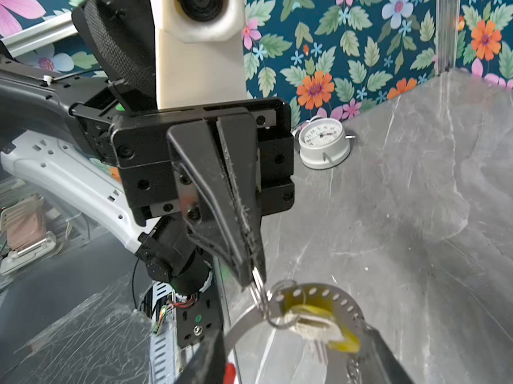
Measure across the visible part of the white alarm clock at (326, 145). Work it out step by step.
True span: about 11.6 cm
Edges: (323, 118), (329, 167)
Apparent span = sqrt((329 - 323)^2 + (167 - 118)^2) = 49 px
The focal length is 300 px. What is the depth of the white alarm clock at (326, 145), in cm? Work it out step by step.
Distance from the camera = focal length * true span / apparent span = 300 * 11.6 / 49 = 71.0 cm
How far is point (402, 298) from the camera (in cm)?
41.7
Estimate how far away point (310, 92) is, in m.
0.782
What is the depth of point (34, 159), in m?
0.371
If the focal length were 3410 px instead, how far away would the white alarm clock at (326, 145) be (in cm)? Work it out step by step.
Distance from the camera = focal length * true span / apparent span = 3410 * 11.6 / 49 = 807.3 cm
